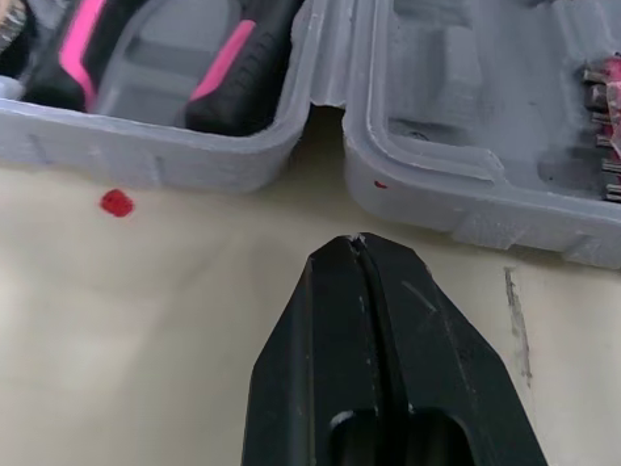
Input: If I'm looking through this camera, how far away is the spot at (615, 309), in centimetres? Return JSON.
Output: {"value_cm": 11.3}
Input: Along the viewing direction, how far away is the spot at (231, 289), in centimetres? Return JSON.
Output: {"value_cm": 10.3}
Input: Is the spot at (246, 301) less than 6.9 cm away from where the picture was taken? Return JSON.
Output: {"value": false}
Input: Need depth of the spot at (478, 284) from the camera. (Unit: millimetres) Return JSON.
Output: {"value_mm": 112}
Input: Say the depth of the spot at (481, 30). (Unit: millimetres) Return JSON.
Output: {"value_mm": 141}
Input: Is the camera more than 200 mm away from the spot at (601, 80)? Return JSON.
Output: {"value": false}
